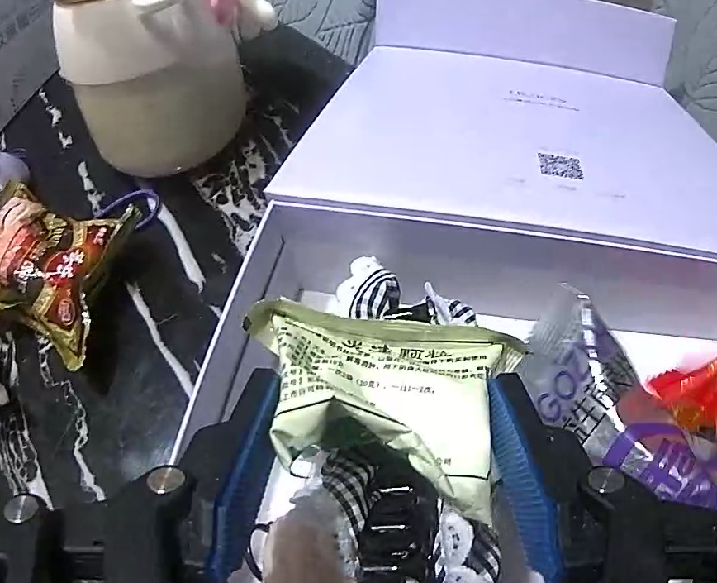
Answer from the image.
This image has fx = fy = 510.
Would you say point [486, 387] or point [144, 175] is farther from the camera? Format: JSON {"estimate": "point [144, 175]"}
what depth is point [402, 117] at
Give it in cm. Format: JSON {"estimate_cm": 23.3}
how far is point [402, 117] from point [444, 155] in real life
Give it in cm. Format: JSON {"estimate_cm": 4.3}
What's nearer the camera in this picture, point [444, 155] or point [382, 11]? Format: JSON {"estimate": "point [444, 155]"}
